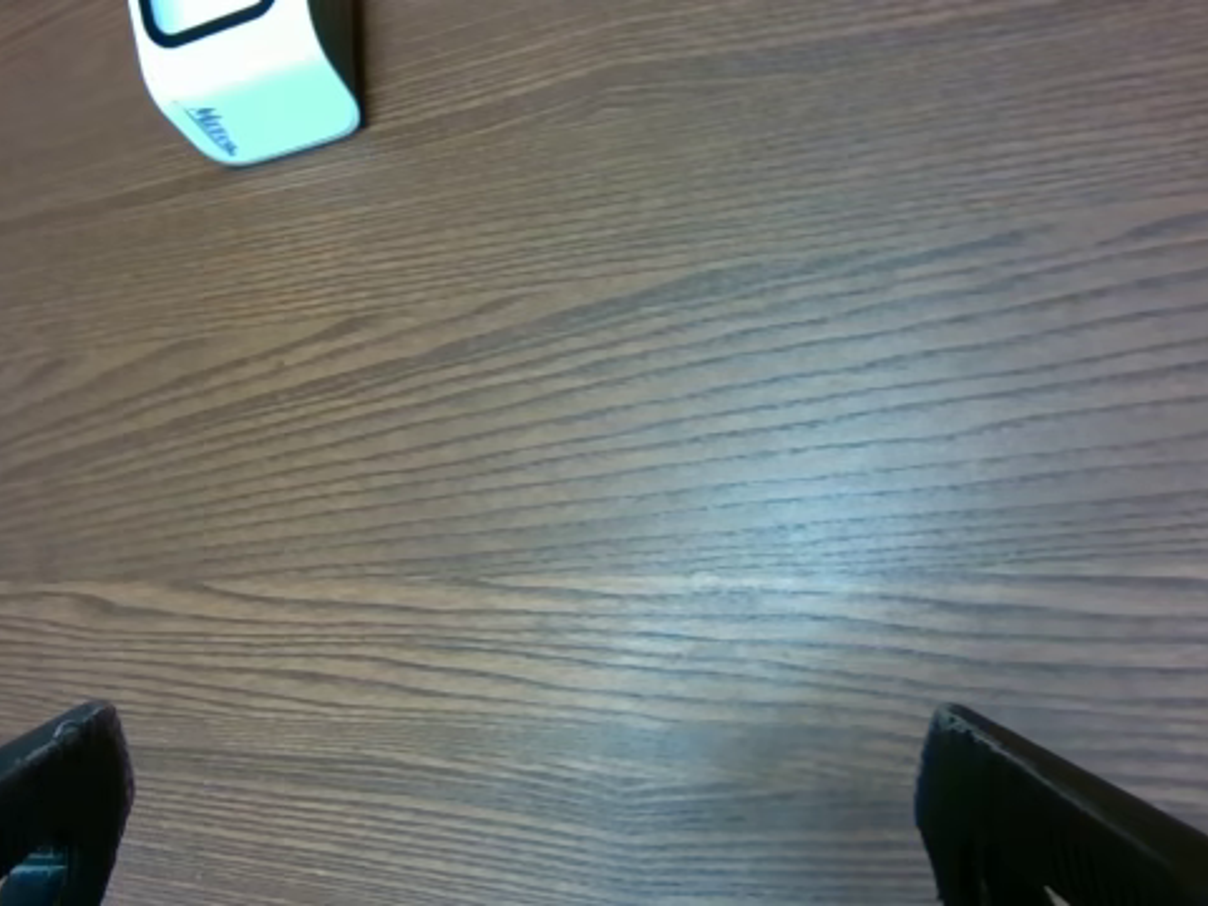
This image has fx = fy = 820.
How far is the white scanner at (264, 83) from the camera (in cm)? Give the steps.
Actual span ~ 9.4 cm
Edge pixels: (147, 83), (356, 83)
Apparent span = 356 - 147 = 209 px
Depth = focal length * actual span / apparent span = 820 * 9.4 / 209 = 36.9 cm
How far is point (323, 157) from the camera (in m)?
0.40
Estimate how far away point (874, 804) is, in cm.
26.9
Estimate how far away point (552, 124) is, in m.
0.36
